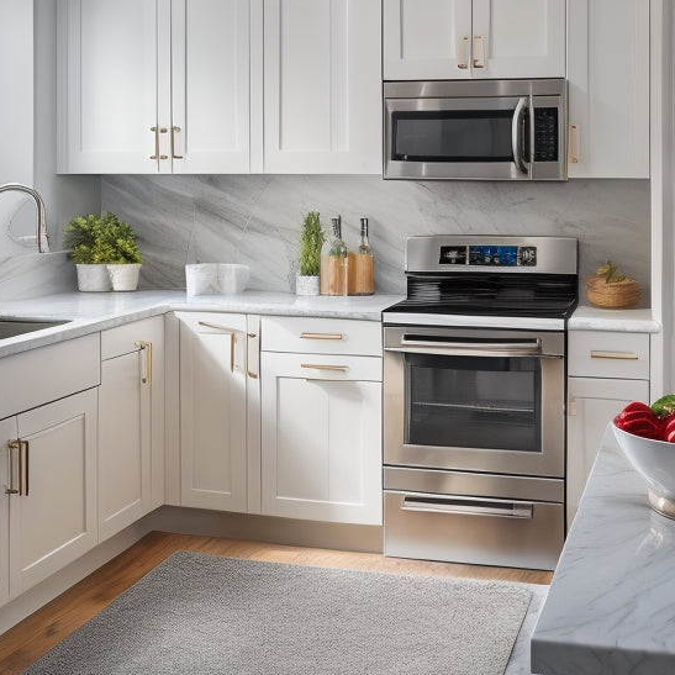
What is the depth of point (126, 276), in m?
4.586
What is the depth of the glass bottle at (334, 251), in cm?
438.7
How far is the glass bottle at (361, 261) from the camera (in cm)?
444.1
